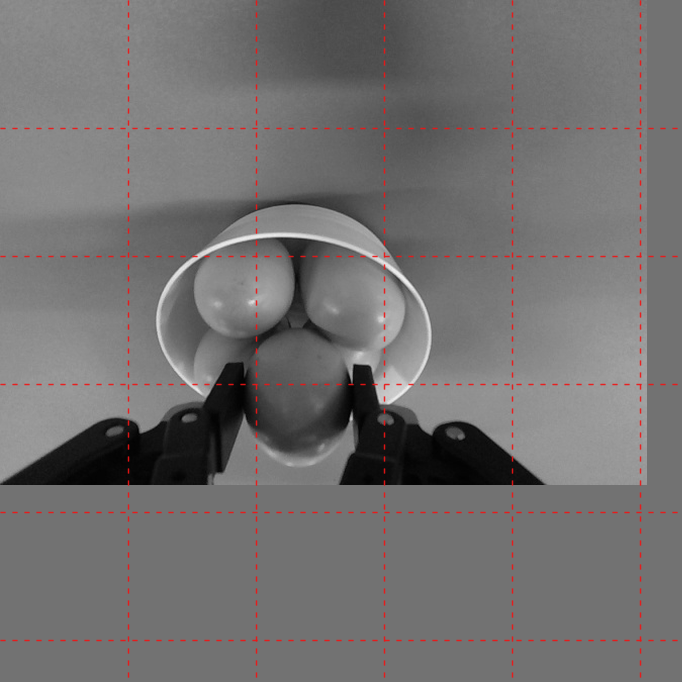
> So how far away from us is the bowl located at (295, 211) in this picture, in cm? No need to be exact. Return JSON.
{"result_cm": 17}
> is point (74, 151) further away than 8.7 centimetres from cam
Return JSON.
{"result": true}
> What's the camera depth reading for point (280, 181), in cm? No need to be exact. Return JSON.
{"result_cm": 18}
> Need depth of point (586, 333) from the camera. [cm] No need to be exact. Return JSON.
{"result_cm": 23}
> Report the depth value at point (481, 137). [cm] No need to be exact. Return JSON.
{"result_cm": 17}
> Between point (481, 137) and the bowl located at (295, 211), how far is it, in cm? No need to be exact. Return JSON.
{"result_cm": 9}
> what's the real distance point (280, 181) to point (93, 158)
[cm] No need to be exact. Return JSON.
{"result_cm": 9}
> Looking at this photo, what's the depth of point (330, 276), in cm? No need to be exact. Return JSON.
{"result_cm": 16}
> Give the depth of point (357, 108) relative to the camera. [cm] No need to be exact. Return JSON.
{"result_cm": 16}
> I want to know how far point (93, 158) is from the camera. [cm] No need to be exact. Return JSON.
{"result_cm": 18}
